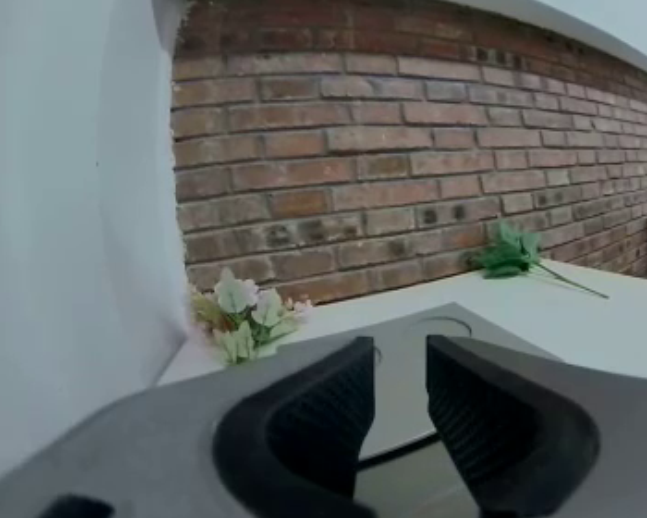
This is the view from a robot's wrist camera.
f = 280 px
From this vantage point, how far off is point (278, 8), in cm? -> roughly 46.3 centimeters
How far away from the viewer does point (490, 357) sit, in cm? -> roughly 8.2 centimeters
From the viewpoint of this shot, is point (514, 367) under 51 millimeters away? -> no
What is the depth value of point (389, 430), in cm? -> roughly 19.0 centimeters
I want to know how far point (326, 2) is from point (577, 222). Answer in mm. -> roughly 955 millimeters
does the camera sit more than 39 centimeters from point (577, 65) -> yes
